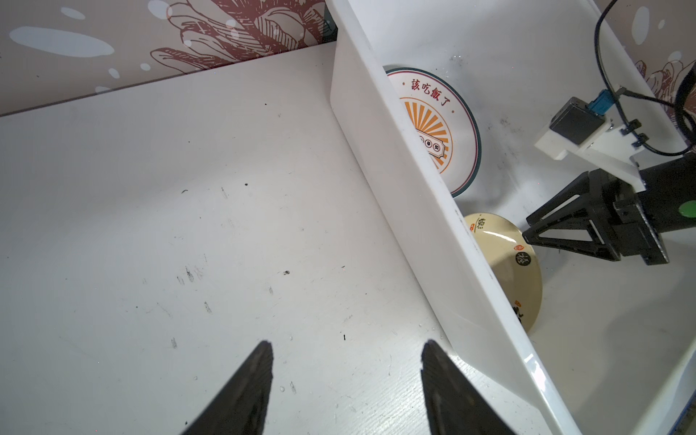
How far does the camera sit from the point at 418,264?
279 mm.

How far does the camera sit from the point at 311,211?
301 mm.

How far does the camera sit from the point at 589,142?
225 mm.

